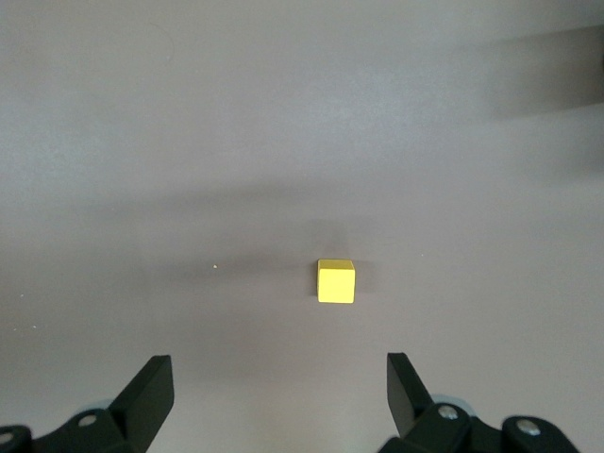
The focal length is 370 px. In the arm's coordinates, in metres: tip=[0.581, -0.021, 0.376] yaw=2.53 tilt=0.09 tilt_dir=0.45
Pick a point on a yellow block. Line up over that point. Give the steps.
Yellow block: at (336, 273)
Where the gripper would land: (305, 218)
Error right in the image ≈ 0.044 m
Error up in the image ≈ -0.071 m
Image right, in the arm's axes = (cos(yaw), sin(yaw)) = (cos(2.53), sin(2.53)) = (-0.819, 0.574)
Image up, in the arm's axes = (-sin(yaw), cos(yaw)) = (-0.574, -0.819)
Move = error right × image right + error up × image up = 0.044 × (-0.819, 0.574) + (-0.071) × (-0.574, -0.819) = (0.005, 0.083) m
New position = tip + move = (0.581, -0.021) + (0.005, 0.083) = (0.586, 0.062) m
Length of the move = √(0.005² + 0.083²) = 0.083 m
Lined up before the move (within 0.02 m)? 0.083 ≥ 0.02, so no
